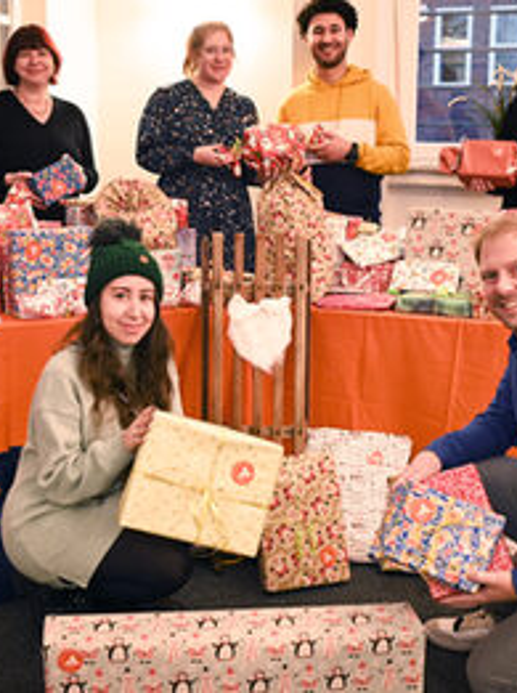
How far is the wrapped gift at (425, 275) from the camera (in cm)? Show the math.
Endpoints: (391, 275), (461, 276)
Real size: about 23.3 cm
Apparent size = sqrt((461 - 391)^2 + (276 - 275)^2) = 70 px
Focal length: about 990 px
Distance = focal length * real size / apparent size = 990 * 23.3 / 70 = 329.5 cm
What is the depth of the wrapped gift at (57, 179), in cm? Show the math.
Endpoints: (34, 197), (84, 168)
Real size: about 19.4 cm
Apparent size = sqrt((84 - 34)^2 + (197 - 168)^2) = 58 px
Distance = focal length * real size / apparent size = 990 * 19.4 / 58 = 331.1 cm
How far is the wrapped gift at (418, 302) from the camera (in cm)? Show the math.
Endpoints: (395, 301), (436, 304)
Real size: about 13.1 cm
Apparent size = sqrt((436 - 395)^2 + (304 - 301)^2) = 41 px
Distance = focal length * real size / apparent size = 990 * 13.1 / 41 = 316.3 cm
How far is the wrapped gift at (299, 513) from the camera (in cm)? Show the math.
Endpoints: (292, 455), (309, 588)
Real size: about 37.9 cm
Apparent size = sqrt((309 - 292)^2 + (588 - 455)^2) = 134 px
Distance = focal length * real size / apparent size = 990 * 37.9 / 134 = 280.0 cm
